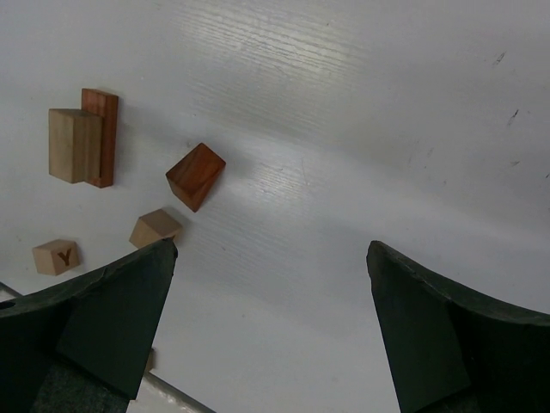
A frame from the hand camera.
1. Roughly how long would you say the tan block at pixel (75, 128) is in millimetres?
About 62 mm
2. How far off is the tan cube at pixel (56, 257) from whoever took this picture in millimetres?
About 359 mm
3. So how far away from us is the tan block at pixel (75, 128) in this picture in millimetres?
About 279 mm
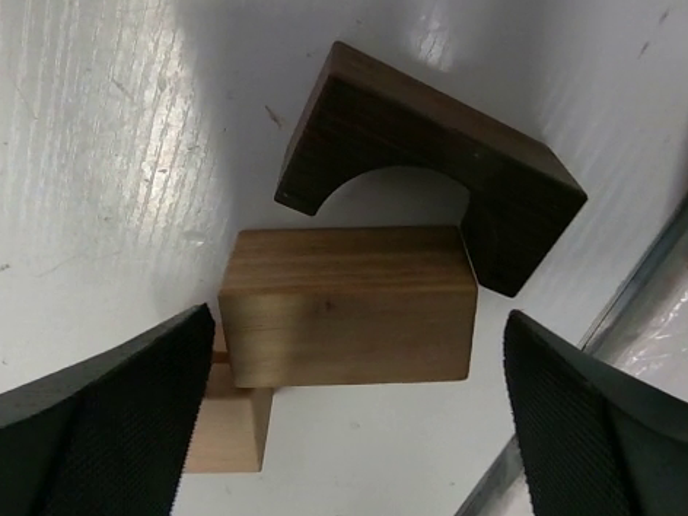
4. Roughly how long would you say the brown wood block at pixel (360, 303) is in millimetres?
About 59 mm
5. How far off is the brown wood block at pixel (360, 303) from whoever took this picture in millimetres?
About 131 mm
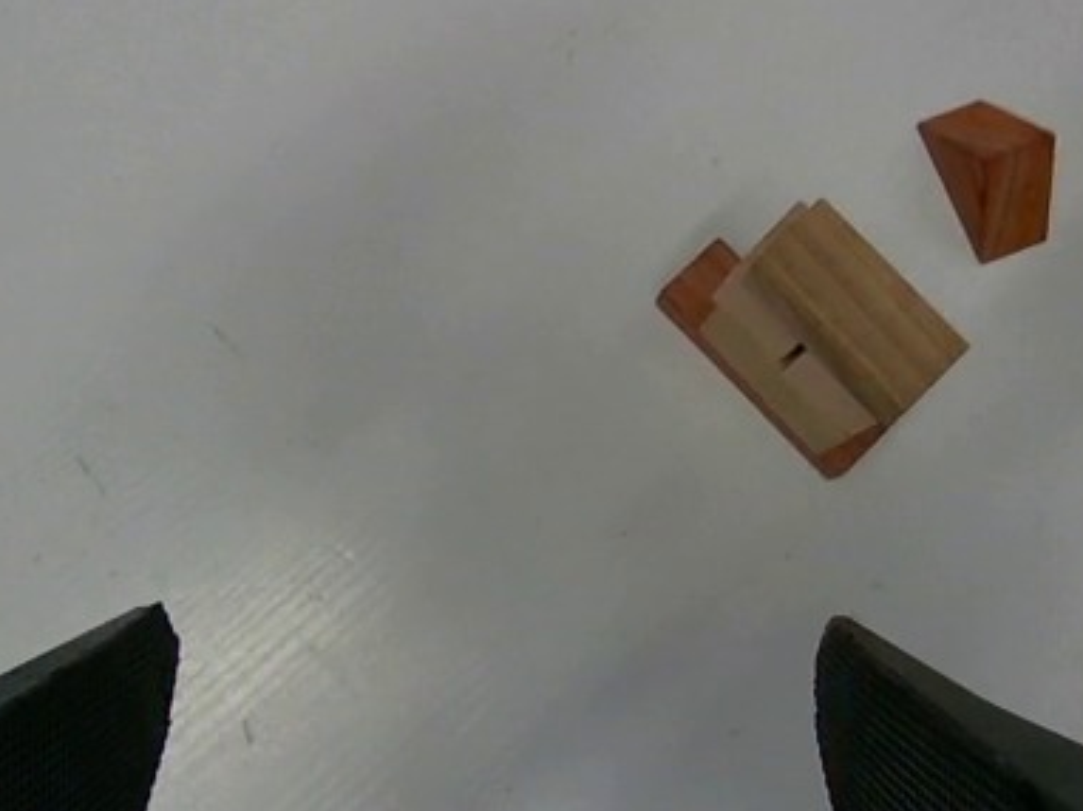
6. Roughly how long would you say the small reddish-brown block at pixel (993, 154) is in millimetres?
About 58 mm
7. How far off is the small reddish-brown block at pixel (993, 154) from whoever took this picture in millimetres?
About 385 mm
